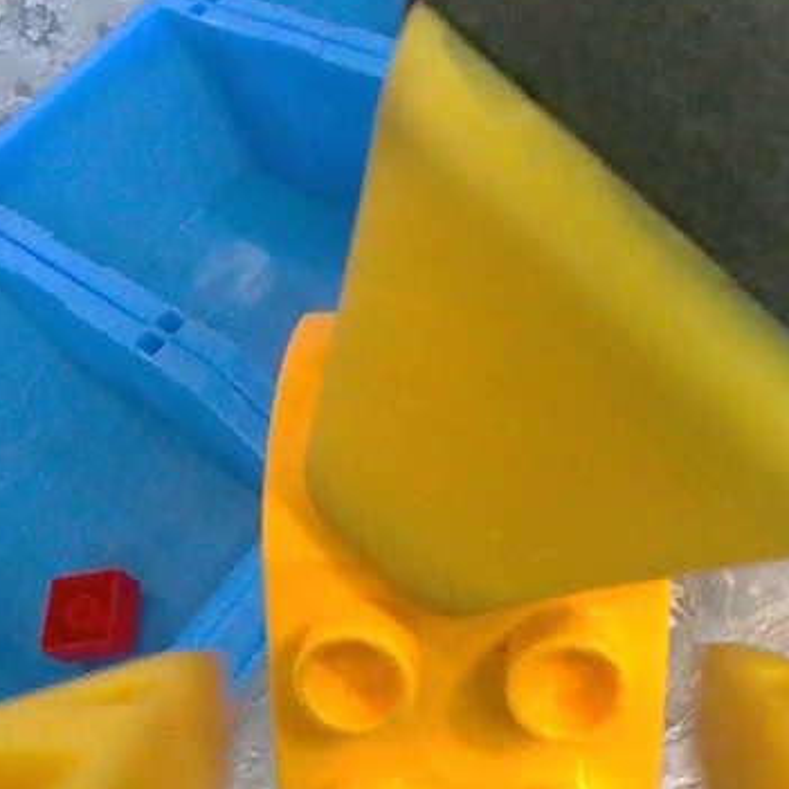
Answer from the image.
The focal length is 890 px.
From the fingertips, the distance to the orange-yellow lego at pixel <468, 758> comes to 1.5cm.
